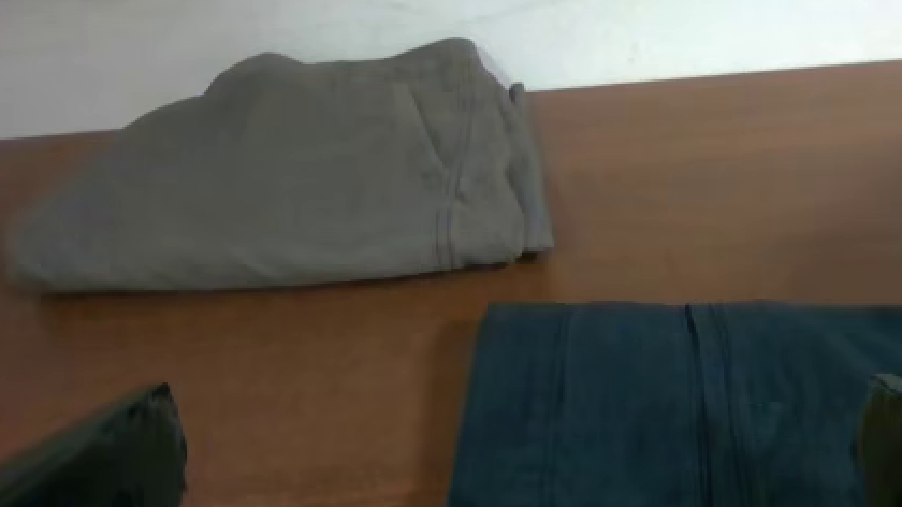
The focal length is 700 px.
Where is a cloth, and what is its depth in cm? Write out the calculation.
Position in the image: (338, 170)
Edges: (59, 187), (536, 149)
Span in the image = sqrt((536 - 59)**2 + (187 - 149)**2) = 479 px
Real span ~ 31.1 cm
Depth = focal length * real span / span in the image = 700 * 31.1 / 479 = 45.4 cm
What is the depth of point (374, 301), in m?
0.391
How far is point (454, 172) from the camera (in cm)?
44.9
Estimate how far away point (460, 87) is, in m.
0.548
